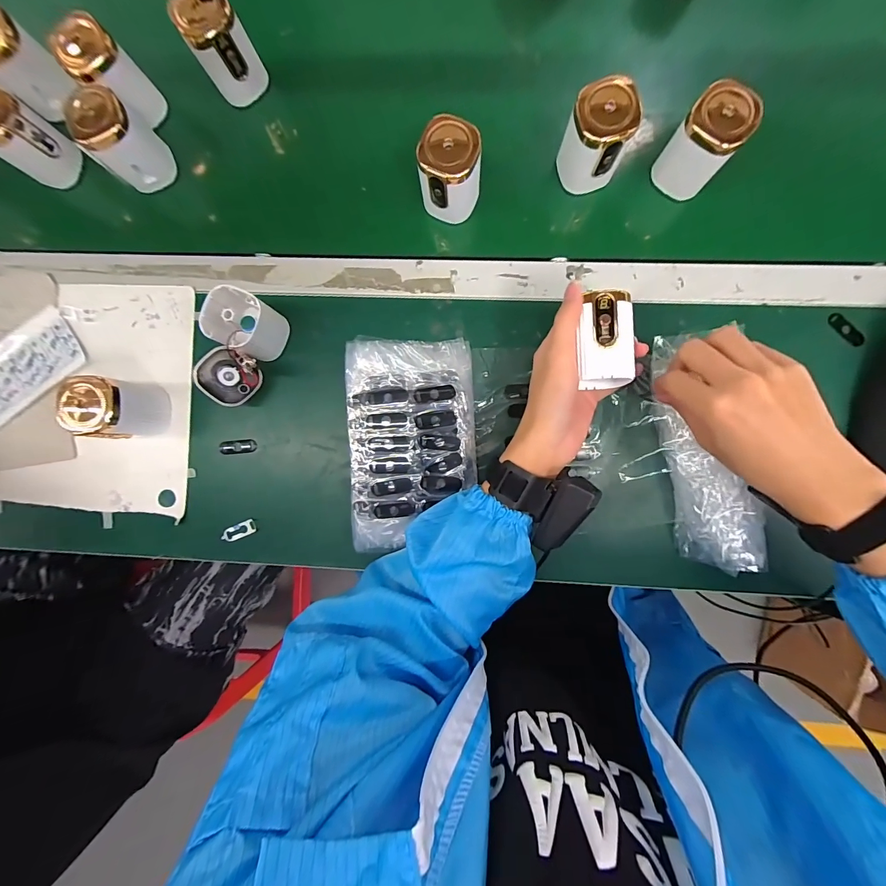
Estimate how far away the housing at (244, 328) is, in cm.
38.1
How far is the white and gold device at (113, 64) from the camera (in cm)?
38.7
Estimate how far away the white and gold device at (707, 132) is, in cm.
35.9
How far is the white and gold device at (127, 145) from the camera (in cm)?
38.9
